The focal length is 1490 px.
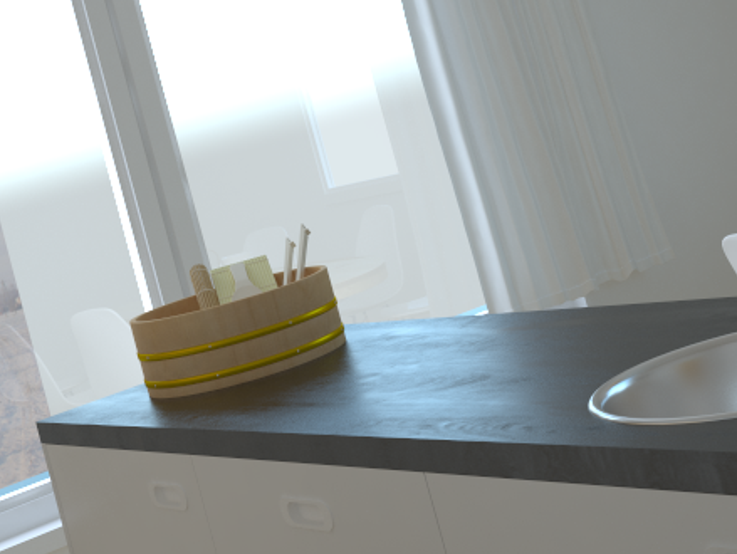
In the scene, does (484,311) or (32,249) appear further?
(484,311)

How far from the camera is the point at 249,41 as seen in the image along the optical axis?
4.40m

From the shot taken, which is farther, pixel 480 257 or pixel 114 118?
pixel 480 257

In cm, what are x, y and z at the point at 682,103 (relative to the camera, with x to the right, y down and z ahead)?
(111, -61, 528)

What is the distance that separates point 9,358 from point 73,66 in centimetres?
82

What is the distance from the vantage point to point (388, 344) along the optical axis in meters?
2.57

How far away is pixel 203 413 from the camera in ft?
7.81

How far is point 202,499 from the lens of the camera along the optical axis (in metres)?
2.31

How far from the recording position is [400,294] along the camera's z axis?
4.65m

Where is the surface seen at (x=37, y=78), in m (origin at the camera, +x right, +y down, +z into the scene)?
(-0.91, -0.54, 4.02)

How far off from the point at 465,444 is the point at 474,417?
111mm

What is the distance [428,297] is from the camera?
15.5 feet

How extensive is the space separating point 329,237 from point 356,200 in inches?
6.1

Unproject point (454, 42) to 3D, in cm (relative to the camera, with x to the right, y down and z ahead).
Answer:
(27, -73, 463)

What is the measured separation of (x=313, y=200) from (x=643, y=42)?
4.78 feet

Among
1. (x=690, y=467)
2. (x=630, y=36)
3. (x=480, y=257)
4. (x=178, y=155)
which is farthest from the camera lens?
(x=630, y=36)

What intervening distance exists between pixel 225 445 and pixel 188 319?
0.43 metres

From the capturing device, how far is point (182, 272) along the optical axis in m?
4.22

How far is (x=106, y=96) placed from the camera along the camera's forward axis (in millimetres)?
4112

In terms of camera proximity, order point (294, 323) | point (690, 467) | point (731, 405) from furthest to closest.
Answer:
point (294, 323) > point (731, 405) > point (690, 467)

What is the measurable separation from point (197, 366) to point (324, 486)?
65cm

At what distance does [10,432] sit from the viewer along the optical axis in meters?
3.93

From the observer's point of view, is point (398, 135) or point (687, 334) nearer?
point (687, 334)
